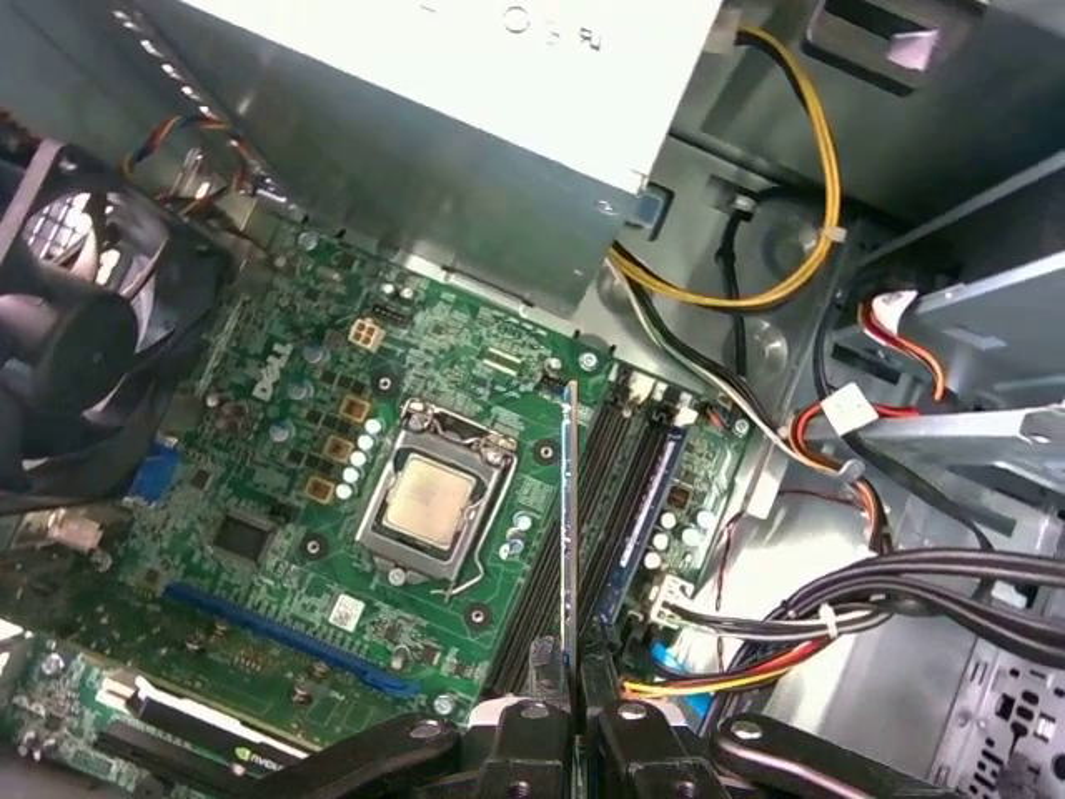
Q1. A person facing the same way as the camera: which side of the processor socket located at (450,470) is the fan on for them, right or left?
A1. left

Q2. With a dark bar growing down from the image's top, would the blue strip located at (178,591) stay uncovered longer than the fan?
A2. yes

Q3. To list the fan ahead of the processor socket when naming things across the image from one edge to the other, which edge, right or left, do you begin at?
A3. left

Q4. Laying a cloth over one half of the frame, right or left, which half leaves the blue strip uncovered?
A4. right

